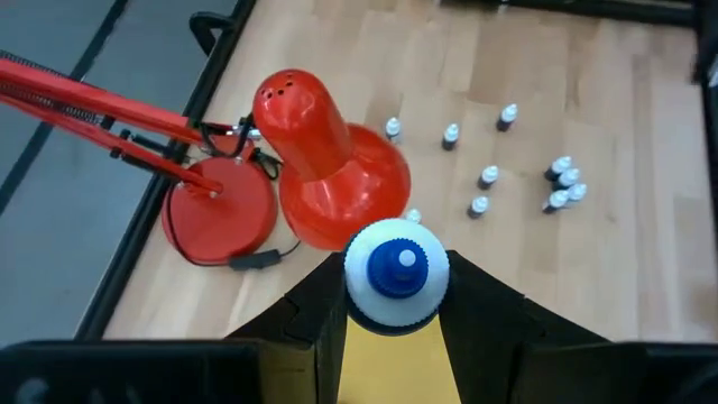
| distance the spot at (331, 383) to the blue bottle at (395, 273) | 2.7 centimetres. |
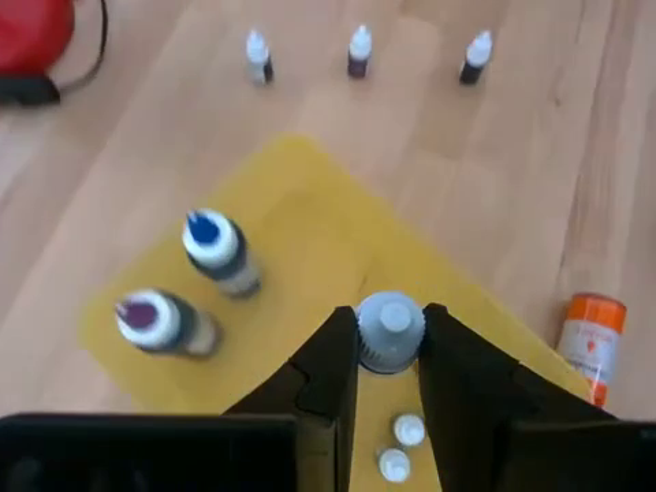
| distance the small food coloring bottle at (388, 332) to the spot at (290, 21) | 39.2 centimetres. |
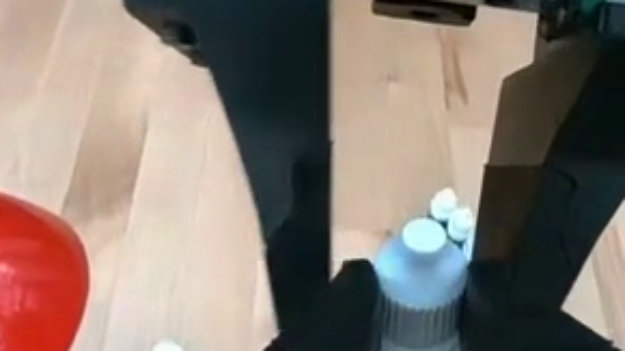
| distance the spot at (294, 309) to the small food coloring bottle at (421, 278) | 2.6 centimetres. |
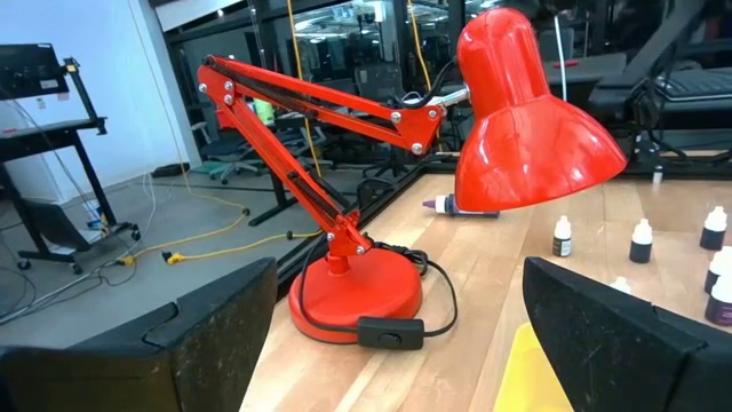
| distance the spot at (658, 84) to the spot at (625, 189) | 19.2 centimetres. |
